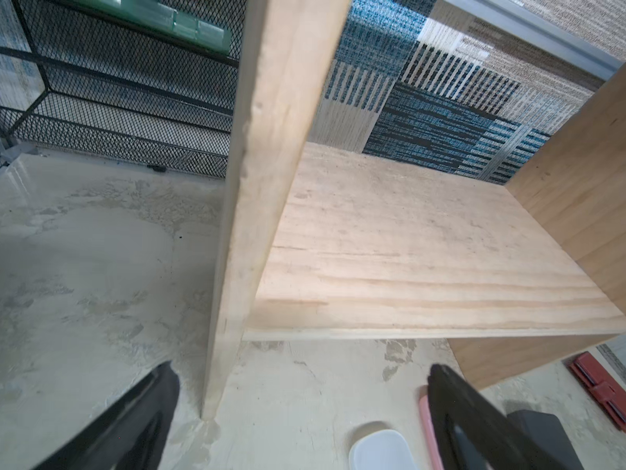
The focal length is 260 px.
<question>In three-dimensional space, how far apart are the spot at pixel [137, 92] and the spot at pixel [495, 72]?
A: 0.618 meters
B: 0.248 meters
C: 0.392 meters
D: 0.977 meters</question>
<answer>A</answer>
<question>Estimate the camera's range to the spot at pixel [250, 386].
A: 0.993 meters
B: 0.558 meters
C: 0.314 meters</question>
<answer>C</answer>
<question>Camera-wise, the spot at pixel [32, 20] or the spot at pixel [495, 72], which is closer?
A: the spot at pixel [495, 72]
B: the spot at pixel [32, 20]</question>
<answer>B</answer>
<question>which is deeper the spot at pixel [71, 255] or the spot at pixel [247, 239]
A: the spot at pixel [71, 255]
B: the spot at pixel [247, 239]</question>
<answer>A</answer>
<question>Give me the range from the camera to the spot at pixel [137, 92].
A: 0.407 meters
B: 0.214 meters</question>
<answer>A</answer>
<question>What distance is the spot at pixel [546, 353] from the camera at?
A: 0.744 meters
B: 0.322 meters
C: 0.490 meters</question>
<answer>B</answer>
